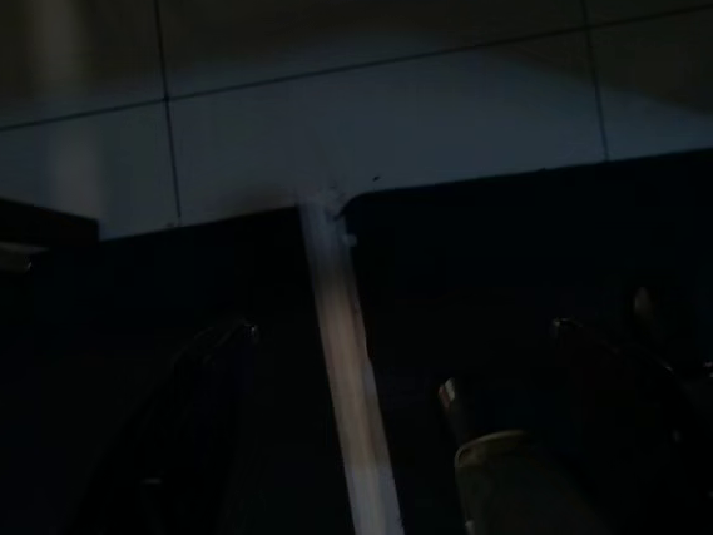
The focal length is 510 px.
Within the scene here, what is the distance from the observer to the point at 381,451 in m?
0.676

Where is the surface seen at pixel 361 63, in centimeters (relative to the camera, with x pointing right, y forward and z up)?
(0.7, 69.4, 28.2)

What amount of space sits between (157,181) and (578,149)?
0.579 metres

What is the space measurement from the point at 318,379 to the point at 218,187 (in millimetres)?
299

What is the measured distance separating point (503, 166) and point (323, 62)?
0.285m

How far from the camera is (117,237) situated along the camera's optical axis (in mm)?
722

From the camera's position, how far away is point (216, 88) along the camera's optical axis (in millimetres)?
718

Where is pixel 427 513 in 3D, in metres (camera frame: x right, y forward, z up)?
(0.094, 0.663, -0.323)

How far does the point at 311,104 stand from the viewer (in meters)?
0.699

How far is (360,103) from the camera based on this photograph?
69.1cm

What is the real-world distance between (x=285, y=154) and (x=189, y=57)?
20.7 cm

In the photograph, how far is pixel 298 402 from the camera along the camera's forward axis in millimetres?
682

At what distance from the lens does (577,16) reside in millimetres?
672

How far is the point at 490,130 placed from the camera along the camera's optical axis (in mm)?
671

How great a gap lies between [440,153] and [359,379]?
12.62 inches

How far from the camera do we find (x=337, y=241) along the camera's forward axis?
684 millimetres

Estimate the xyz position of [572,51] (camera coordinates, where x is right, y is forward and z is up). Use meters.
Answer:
(0.289, 0.670, 0.289)

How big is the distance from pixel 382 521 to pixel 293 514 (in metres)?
0.120
